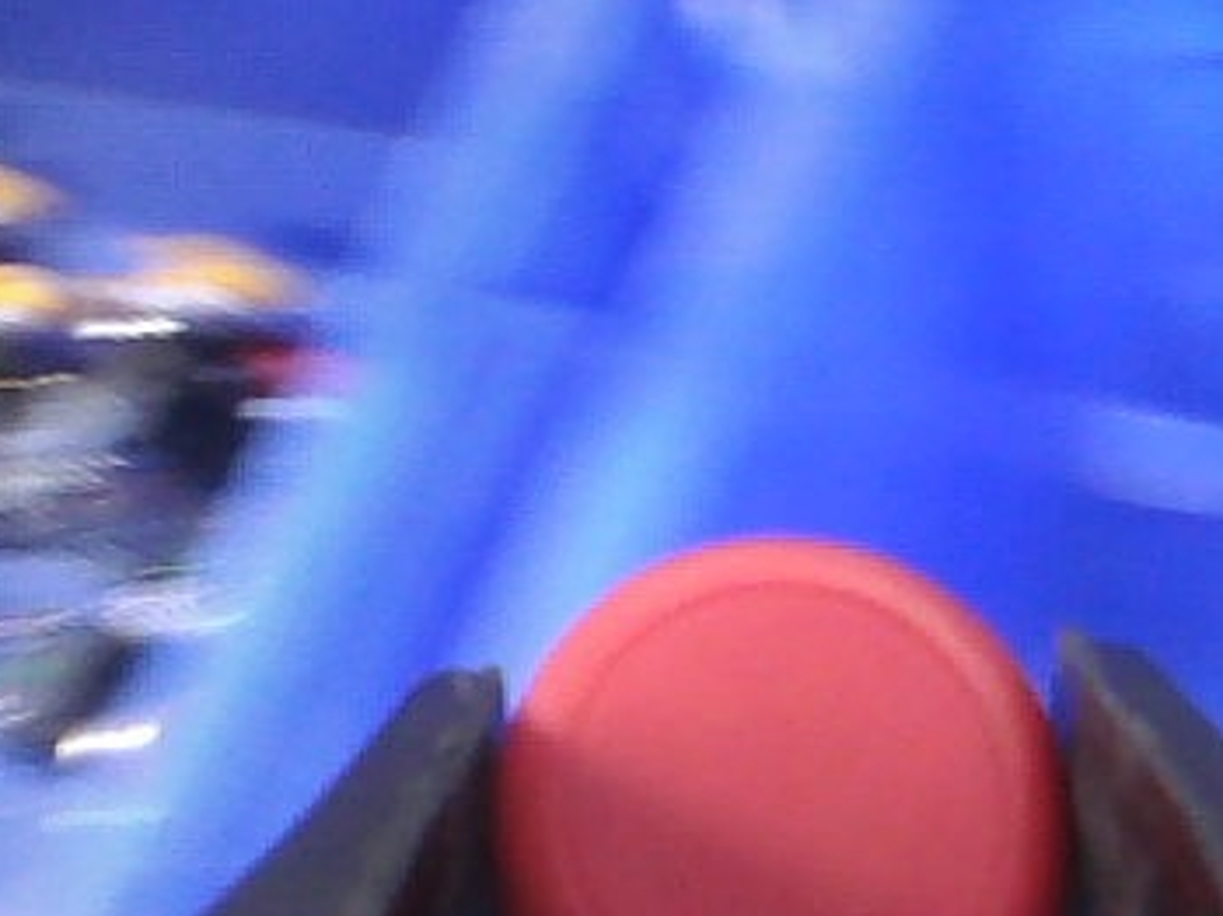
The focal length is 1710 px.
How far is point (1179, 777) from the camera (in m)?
0.093
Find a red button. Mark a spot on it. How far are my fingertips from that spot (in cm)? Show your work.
Where the fingertips would meet: pixel (781, 785), depth ≈ 11.7 cm
Red button: pixel (784, 830), depth ≈ 10.4 cm
Ahead = object depth - fingertip depth = 10.4 - 11.7 = -1.3 cm
Right of the fingertips ≈ 0.0 cm
Down from the fingertips ≈ -0.1 cm
Distance = √(ahead² + right² + down²) = √((-1.3)² + 0.0² + (-0.1)²) = 1.3 cm
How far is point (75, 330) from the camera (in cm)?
46.5
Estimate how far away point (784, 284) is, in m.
0.237
